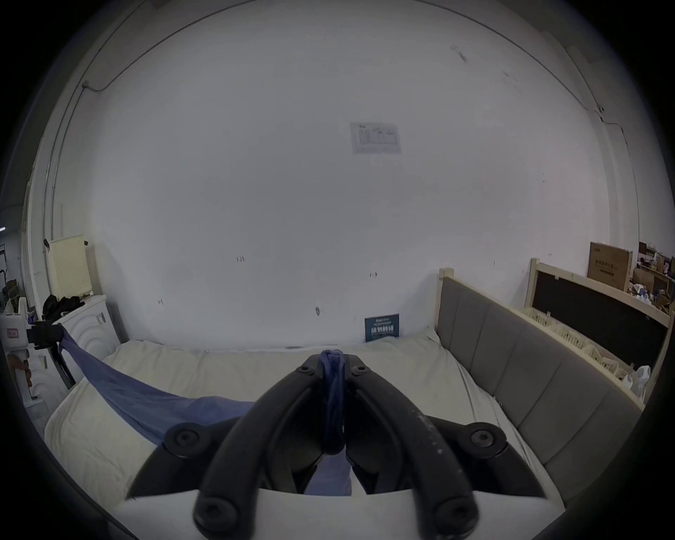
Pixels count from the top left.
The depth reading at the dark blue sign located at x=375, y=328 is 0.961 meters.
